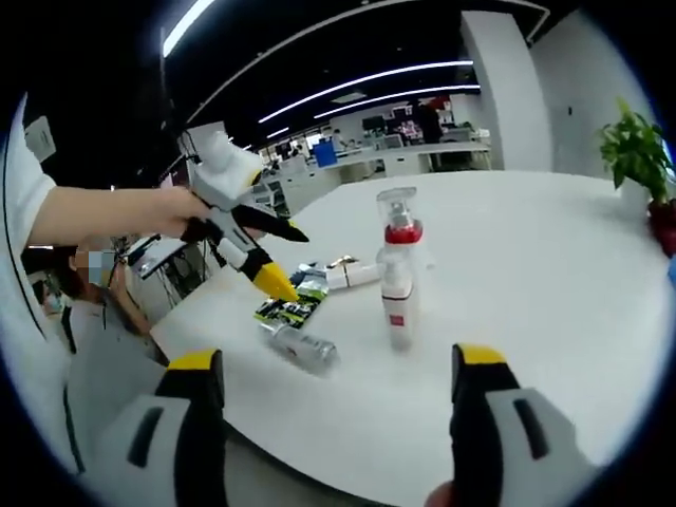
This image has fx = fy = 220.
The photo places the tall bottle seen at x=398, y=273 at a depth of 19 cm.
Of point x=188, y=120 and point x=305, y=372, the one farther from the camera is point x=188, y=120.
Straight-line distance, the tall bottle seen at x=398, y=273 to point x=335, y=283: 18 cm.
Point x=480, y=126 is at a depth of 397 cm.
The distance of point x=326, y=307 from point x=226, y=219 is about 20 cm.
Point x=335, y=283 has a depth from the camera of 36 cm.
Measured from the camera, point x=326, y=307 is 34 cm away.
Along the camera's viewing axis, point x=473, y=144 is 217 cm out.
